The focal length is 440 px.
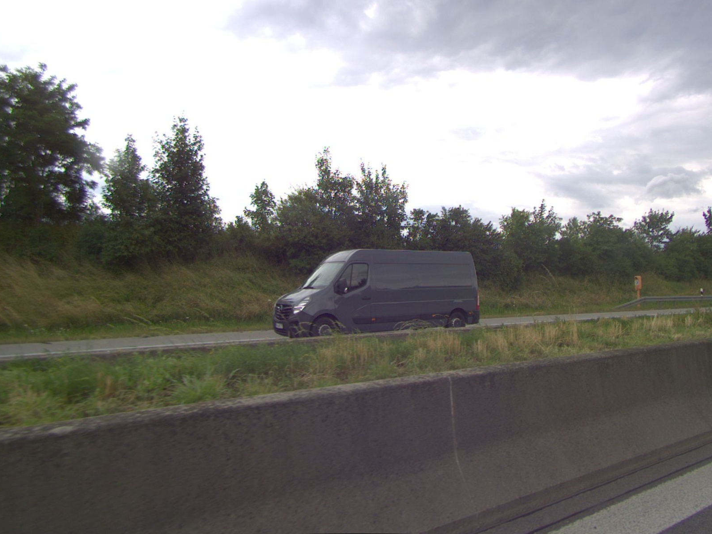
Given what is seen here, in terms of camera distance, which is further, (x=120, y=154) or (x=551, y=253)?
(x=551, y=253)

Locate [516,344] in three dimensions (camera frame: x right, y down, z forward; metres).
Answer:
(1.51, 0.70, 4.10)

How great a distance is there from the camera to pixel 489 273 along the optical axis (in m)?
13.7

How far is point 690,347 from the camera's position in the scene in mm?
4413

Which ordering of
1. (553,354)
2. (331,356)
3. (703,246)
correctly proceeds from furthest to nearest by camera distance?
(703,246) → (553,354) → (331,356)

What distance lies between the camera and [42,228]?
19096 millimetres

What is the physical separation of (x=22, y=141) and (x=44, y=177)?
5.00 ft

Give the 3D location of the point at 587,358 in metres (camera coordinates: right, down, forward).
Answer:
(1.86, 0.71, 3.50)

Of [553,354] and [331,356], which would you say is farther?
[553,354]

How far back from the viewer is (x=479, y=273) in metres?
13.6

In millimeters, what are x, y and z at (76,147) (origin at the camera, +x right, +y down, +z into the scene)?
(-13234, -5423, 20981)

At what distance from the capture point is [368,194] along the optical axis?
89.6ft

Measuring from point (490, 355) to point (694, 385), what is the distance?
90.3 inches

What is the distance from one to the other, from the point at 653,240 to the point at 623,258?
12.8m

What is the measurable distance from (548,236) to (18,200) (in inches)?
1353

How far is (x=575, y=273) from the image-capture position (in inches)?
1396

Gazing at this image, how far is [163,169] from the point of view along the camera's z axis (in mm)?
20637

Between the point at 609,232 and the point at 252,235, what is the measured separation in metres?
30.4

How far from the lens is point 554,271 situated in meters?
34.6

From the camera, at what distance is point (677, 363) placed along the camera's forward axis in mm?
4267

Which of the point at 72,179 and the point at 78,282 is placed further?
the point at 72,179

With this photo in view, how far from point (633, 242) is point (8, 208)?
4805 centimetres

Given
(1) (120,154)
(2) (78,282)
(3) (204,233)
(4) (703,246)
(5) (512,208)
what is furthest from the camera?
(4) (703,246)
